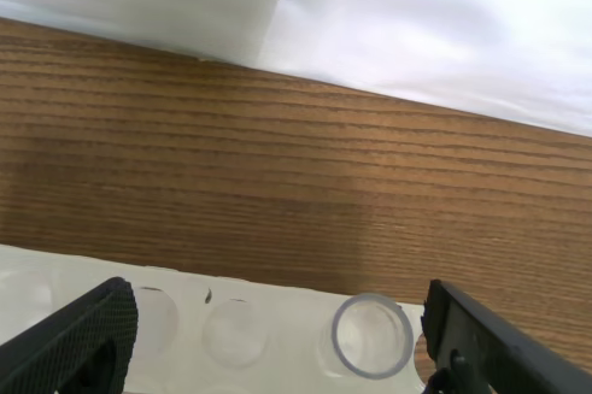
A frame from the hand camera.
* **the white sheet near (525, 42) offset from fingertips (cm):** right 13.0, up 4.1 and forward 15.1
